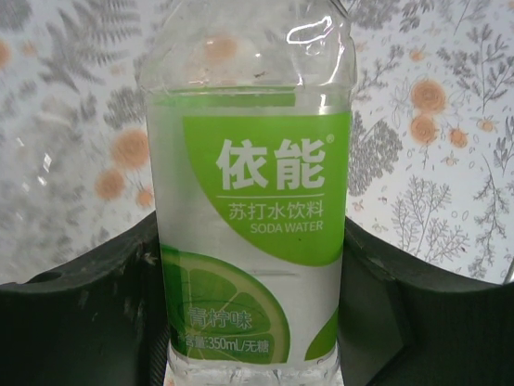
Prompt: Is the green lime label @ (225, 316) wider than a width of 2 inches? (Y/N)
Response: N

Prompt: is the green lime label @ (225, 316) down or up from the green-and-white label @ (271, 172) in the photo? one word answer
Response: Down

